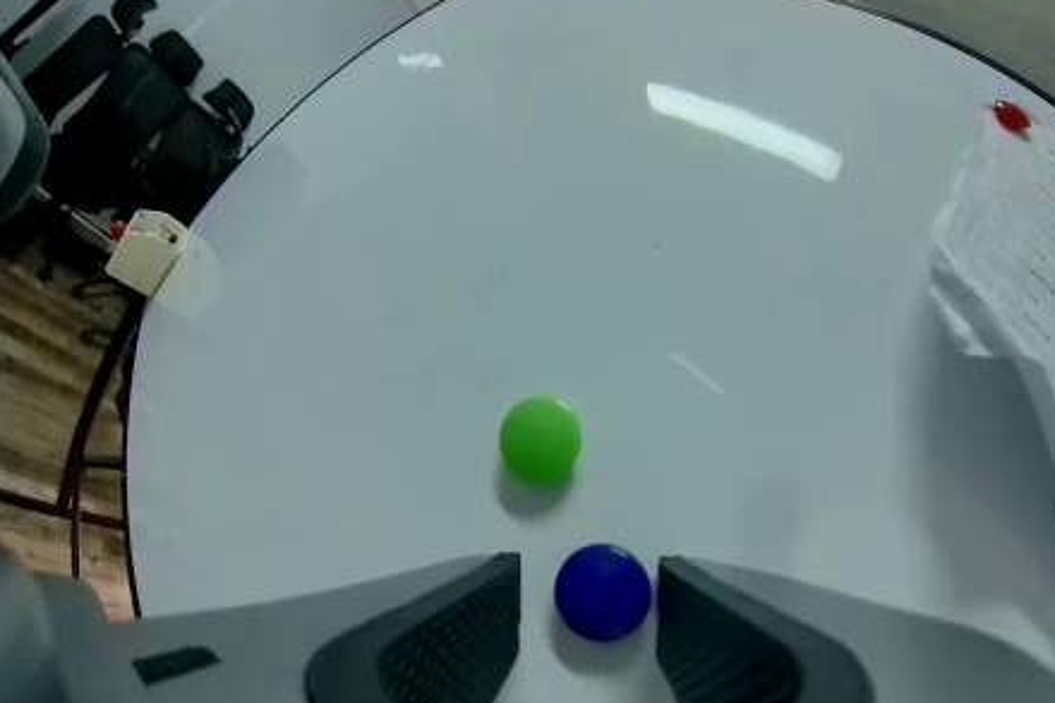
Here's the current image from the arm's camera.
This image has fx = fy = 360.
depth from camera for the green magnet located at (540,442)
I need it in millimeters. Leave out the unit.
119
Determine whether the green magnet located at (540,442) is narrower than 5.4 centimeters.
yes
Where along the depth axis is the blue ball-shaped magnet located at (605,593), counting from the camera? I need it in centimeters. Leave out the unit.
9.2
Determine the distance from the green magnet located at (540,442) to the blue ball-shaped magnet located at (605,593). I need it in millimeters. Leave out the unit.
51
